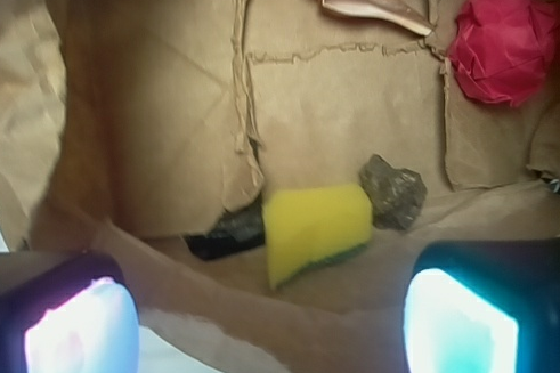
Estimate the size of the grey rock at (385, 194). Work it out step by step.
Actual size ≈ 3.2 cm
Edges: (360, 183), (419, 210)
Apparent size = √((419 - 360)² + (210 - 183)²) = 65 px
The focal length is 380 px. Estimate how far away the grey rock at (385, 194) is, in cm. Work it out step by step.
Depth = focal length · actual size / apparent size = 380 · 3.2 / 65 = 18.7 cm
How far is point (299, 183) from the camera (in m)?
0.21
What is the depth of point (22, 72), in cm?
11.1
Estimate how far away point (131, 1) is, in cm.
20.4
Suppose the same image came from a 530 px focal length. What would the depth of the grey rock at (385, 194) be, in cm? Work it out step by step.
Depth = focal length · actual size / apparent size = 530 · 3.2 / 65 = 26.1 cm
